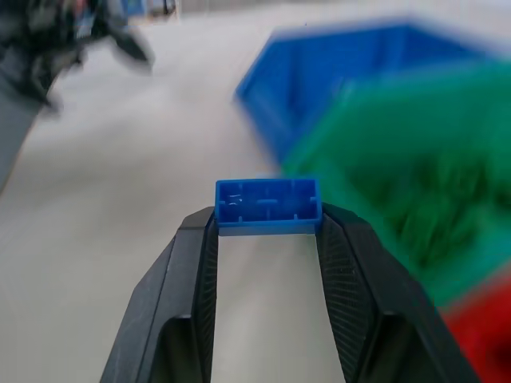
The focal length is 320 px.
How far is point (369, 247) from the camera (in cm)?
6.9
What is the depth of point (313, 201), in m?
0.096
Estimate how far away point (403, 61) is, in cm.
30.4
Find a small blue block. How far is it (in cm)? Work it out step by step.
Pixel: (268, 207)
Endpoints: (214, 208), (321, 205)
Span in pixels = sqrt((321 - 214)^2 + (208 - 205)^2) = 107 px
Real span: about 3.2 cm
Depth = focal length * real span / span in pixels = 320 * 3.2 / 107 = 9.6 cm
